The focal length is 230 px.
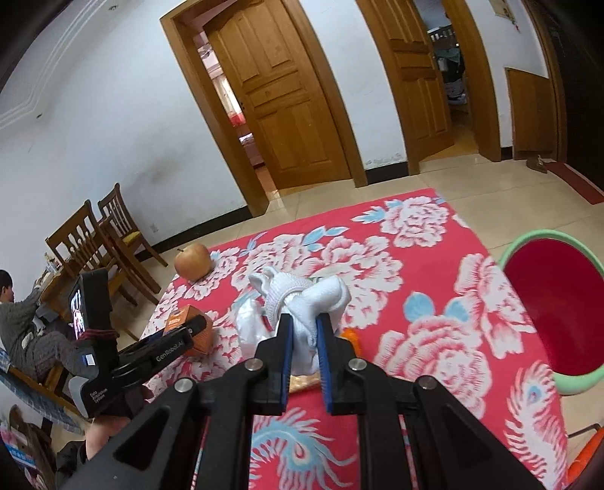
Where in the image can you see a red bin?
[544,302]

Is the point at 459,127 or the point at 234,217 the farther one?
the point at 459,127

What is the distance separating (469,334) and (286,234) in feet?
1.069

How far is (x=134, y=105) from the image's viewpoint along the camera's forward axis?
48.06 inches

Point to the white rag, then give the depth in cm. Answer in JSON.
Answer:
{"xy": [302, 294], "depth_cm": 12.6}

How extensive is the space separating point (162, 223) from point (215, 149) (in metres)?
1.007

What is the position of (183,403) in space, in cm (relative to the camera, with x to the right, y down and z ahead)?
(-3.7, 4.4, 5.5)

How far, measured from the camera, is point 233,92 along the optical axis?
162.0 centimetres

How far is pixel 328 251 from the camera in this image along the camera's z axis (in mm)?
330

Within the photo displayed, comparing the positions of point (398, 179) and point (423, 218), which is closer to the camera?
point (423, 218)

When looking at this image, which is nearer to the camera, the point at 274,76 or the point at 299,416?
the point at 299,416

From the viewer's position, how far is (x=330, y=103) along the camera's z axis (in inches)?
52.61

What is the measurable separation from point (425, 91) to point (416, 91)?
133mm

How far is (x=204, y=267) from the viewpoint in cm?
38.8

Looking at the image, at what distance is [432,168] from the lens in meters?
1.573

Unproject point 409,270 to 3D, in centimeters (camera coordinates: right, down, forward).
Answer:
(12.4, 0.9, 25.1)

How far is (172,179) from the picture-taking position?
1.715 meters

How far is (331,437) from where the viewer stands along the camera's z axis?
145mm

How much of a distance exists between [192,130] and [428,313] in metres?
1.909
